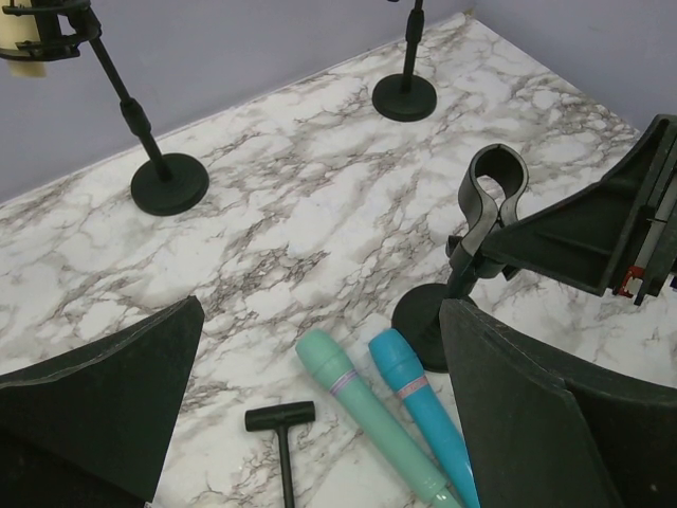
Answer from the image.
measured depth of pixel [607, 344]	488 mm
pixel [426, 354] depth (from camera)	466 mm
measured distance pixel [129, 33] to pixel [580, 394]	651 mm
